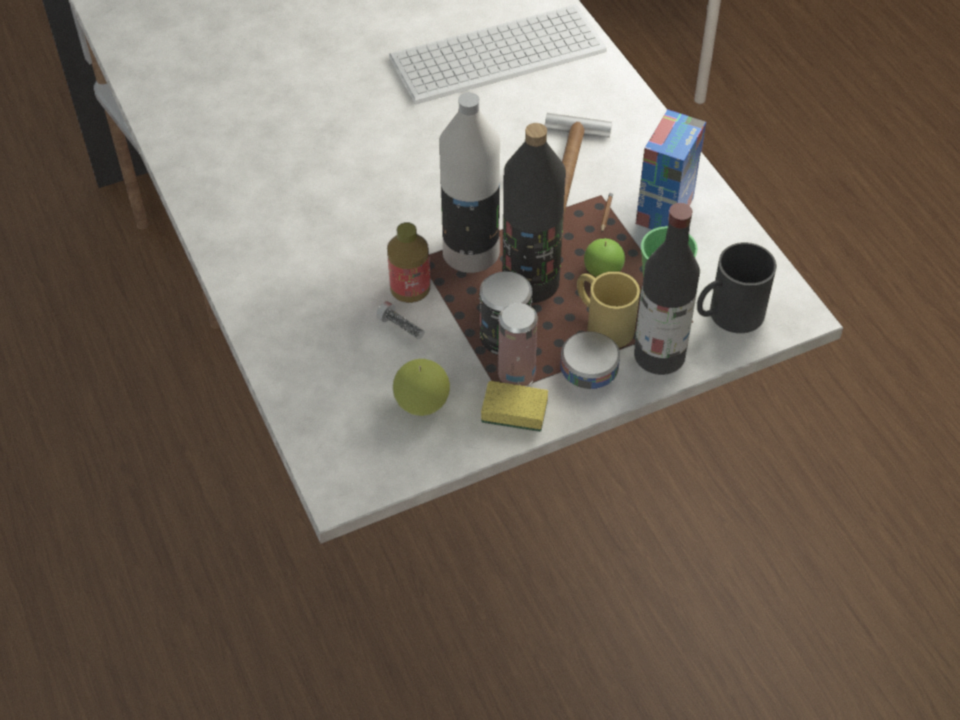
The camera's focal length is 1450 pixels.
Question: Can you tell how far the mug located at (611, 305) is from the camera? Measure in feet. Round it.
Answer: around 7 feet

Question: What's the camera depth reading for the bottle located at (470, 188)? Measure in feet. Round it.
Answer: around 7 feet

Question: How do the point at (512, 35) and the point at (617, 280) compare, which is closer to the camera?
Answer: the point at (617, 280)

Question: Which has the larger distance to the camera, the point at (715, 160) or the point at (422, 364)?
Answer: the point at (715, 160)

